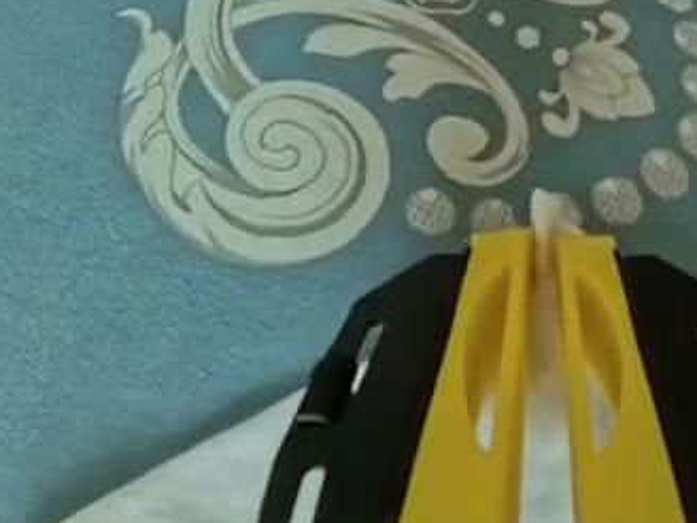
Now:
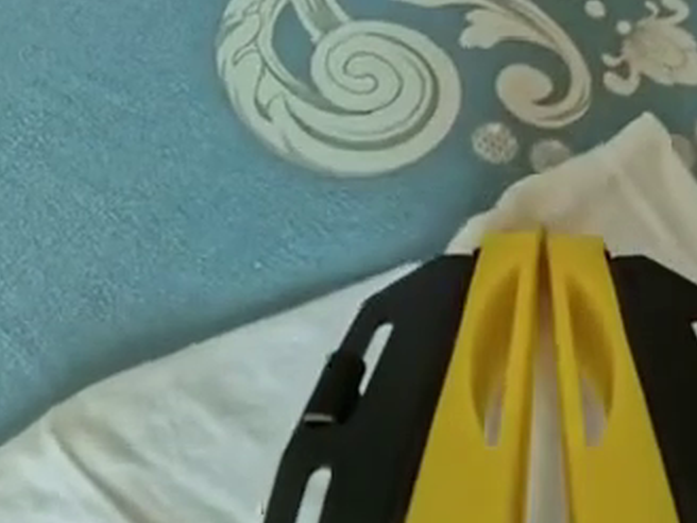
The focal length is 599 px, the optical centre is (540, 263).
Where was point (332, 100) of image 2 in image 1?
[252, 182]
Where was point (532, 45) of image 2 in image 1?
[463, 90]
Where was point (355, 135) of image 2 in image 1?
[282, 219]
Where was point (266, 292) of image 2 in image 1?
[217, 404]
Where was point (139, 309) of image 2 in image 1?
[92, 435]
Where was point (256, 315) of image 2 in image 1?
[210, 429]
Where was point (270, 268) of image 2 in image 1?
[217, 379]
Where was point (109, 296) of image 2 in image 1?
[60, 424]
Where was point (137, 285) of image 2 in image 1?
[85, 411]
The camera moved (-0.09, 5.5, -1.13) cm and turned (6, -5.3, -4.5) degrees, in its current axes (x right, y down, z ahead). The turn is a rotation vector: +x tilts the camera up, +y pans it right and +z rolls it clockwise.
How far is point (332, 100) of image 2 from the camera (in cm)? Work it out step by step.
In image 1: (252, 182)
Lens distortion: too large to triangulate
Depth ≈ 25.0 cm
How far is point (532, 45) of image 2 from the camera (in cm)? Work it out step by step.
In image 1: (463, 90)
Lens distortion: too large to triangulate
Depth ≈ 28.1 cm
